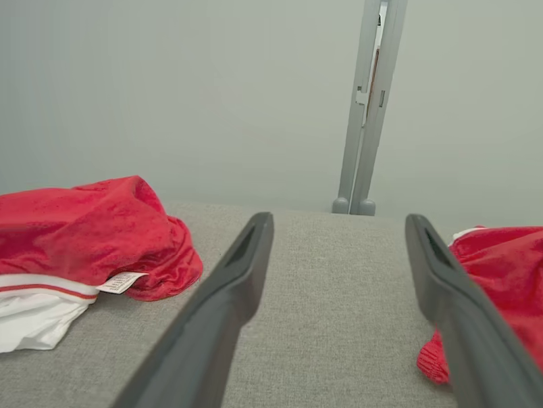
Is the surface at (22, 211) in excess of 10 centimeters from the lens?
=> Yep
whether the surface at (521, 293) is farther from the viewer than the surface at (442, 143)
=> Nope
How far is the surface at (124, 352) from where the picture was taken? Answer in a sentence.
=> The surface at (124, 352) sits 26 centimeters from the camera.
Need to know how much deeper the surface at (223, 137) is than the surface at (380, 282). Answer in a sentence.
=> Seen from the camera, the surface at (223, 137) lies further off than the surface at (380, 282) by about 42 centimeters.
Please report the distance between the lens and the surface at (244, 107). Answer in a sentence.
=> The estimated depth of the surface at (244, 107) from the camera is 72 centimeters.
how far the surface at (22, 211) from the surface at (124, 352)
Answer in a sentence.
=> As the crow flies, the surface at (22, 211) to the surface at (124, 352) is 14 centimeters.
